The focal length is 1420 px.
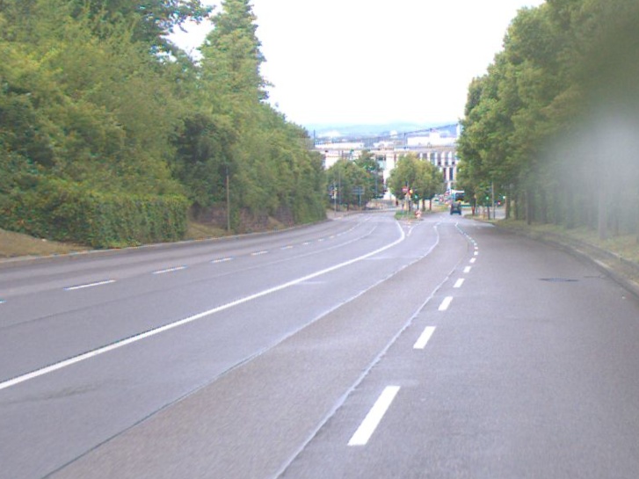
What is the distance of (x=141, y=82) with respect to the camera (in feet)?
167

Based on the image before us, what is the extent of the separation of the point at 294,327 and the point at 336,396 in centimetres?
644

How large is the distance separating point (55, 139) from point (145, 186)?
20.1 feet

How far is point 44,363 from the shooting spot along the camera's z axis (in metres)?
13.8

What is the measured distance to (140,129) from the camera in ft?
157

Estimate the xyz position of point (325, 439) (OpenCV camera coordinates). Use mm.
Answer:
(45, 1224, 9217)

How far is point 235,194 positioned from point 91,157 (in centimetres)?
2003

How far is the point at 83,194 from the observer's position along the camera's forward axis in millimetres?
40056

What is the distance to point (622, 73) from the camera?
94.0 feet

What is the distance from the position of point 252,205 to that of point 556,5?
2551cm

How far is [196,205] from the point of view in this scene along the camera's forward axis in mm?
61313

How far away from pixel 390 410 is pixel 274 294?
12.9m

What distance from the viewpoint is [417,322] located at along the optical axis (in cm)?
1844

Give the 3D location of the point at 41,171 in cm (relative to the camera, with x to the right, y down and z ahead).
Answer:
(-741, -176, 3998)

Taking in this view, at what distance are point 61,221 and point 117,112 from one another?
7163 mm

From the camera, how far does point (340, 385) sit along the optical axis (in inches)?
479

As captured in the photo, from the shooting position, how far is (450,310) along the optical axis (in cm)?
2013

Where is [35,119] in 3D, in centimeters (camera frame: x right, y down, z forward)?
(-774, -318, 4084)
